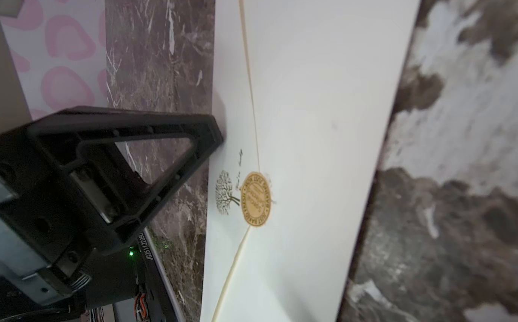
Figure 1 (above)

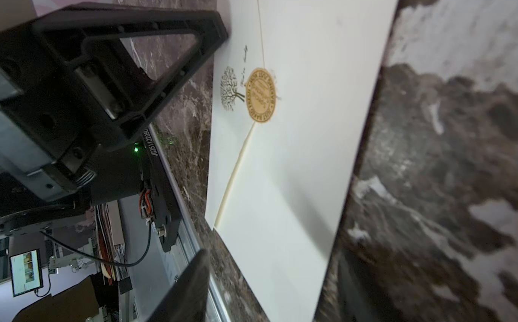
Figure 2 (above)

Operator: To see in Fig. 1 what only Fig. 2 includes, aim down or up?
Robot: Down.
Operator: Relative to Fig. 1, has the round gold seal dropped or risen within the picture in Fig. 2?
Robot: Risen.
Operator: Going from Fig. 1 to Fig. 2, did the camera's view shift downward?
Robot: Yes.
